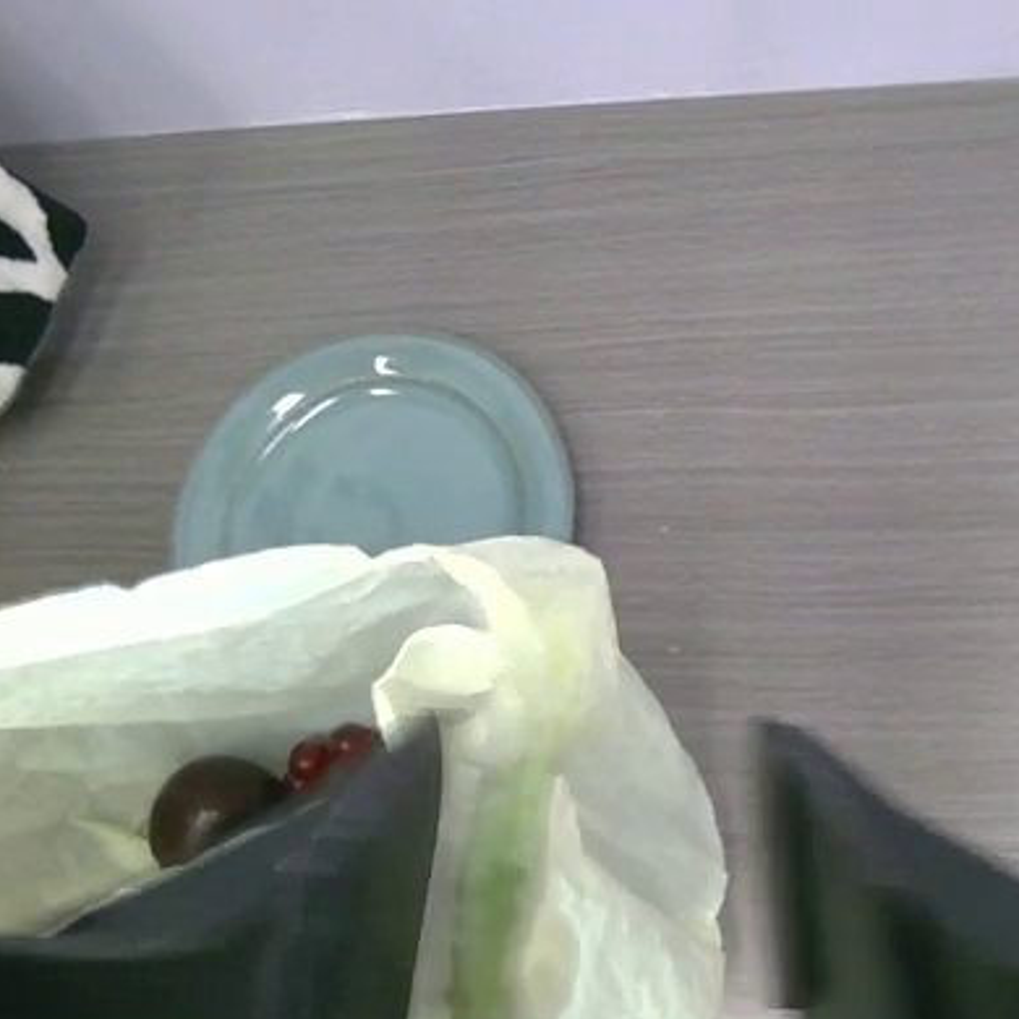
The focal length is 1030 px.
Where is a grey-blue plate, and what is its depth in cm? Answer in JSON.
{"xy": [380, 442], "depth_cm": 55.5}
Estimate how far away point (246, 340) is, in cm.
59.3
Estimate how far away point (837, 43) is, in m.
0.549
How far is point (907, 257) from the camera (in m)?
0.545
